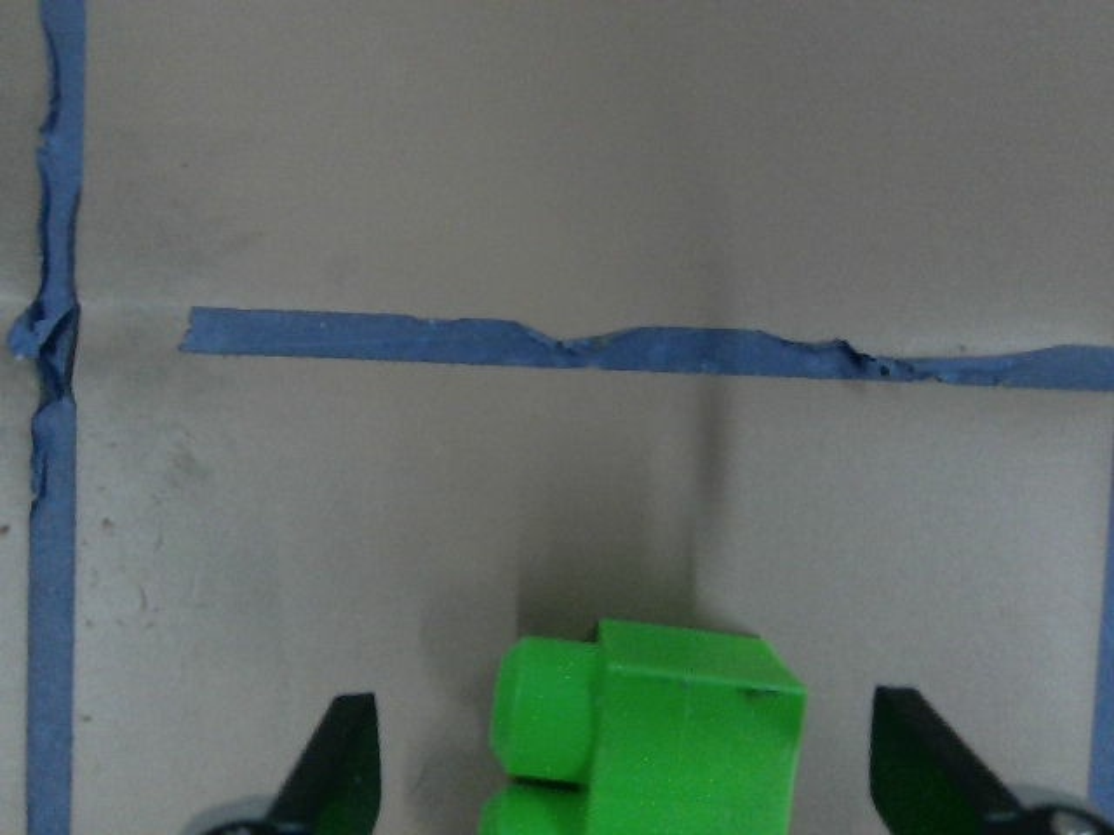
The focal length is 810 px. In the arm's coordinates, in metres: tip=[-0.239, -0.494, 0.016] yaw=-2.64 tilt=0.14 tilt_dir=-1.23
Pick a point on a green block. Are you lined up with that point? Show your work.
Green block: pixel (681, 714)
Spot straight below the gripper: (620, 708)
Offset right in the image: about 0.010 m
Offset up in the image: about 0.002 m
Image right, in the arm's axes = (cos(yaw), sin(yaw)) = (cos(-2.64), sin(-2.64)) = (-0.877, -0.481)
Image up, in the arm's axes = (-sin(yaw), cos(yaw)) = (0.481, -0.877)
Move = offset right * image right + offset up * image up = 0.010 * (-0.877, -0.481) + 0.002 * (0.481, -0.877) = (-0.008, -0.007) m
Goal = tip + move = (-0.239, -0.494) + (-0.008, -0.007) = (-0.247, -0.501) m
Distance to move = sqrt((-0.008)^2 + (-0.007)^2) = 0.011 m
Lined up (within 0.02 m)? 0.011 < 0.02, so yes
